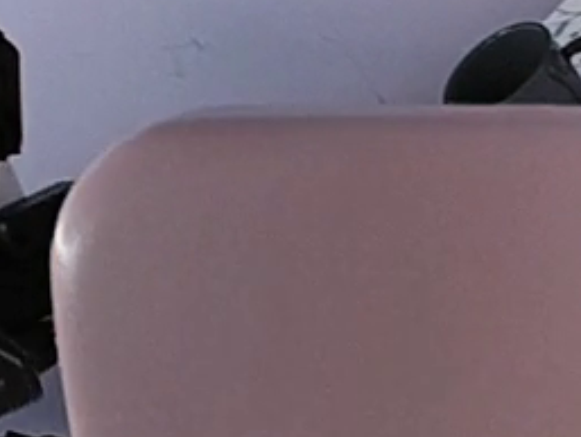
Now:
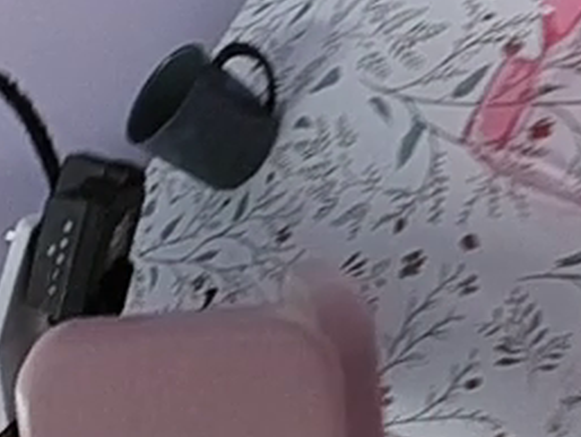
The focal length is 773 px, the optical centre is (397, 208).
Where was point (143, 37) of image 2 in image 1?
out of view
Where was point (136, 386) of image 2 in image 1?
moved
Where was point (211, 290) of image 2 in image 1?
hidden
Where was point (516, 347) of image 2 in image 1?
out of view
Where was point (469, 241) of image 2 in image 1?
out of view
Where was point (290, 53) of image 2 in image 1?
out of view
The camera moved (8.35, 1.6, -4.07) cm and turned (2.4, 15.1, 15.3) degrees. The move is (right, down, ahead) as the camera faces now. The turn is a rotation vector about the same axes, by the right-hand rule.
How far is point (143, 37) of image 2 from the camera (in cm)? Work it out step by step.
Match in image 1: out of view, so can't triangulate
Estimated depth ≈ 77.0 cm
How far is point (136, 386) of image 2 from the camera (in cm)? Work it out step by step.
Match in image 1: it moved, so can't triangulate
Estimated depth ≈ 14.4 cm
